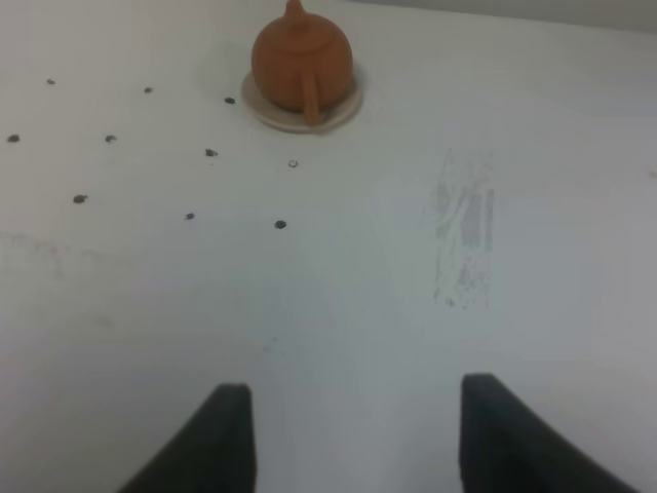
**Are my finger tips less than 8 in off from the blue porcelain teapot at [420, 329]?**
not in this picture

